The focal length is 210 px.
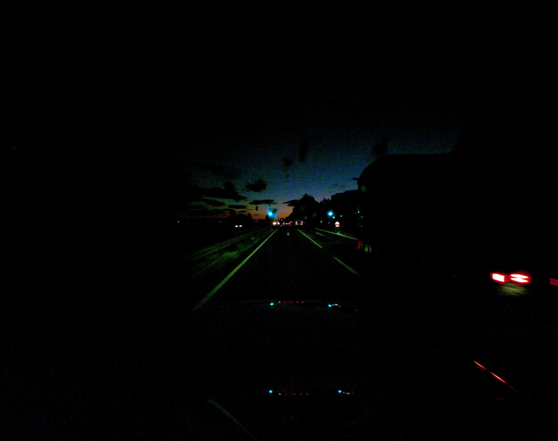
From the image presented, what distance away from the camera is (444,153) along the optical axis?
5979mm

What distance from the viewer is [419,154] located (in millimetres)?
5977

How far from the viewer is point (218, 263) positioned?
21.6ft

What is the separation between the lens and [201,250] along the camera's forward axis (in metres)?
6.37

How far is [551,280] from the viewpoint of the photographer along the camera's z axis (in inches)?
92.1

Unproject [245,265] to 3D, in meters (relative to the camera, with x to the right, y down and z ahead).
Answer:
(-1.29, 1.55, 7.12)

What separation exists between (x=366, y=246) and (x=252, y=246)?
6676 millimetres

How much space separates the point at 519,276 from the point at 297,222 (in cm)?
6138

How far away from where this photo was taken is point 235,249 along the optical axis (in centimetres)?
976

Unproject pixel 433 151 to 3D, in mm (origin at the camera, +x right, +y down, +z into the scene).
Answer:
(4314, -1917, 5990)

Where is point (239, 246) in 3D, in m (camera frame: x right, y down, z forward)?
(-2.13, 1.31, 10.14)

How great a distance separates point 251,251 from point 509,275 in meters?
8.84

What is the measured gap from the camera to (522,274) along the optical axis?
251 centimetres

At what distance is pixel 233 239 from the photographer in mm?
10568

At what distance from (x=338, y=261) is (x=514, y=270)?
517cm

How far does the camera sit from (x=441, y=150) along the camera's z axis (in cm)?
601
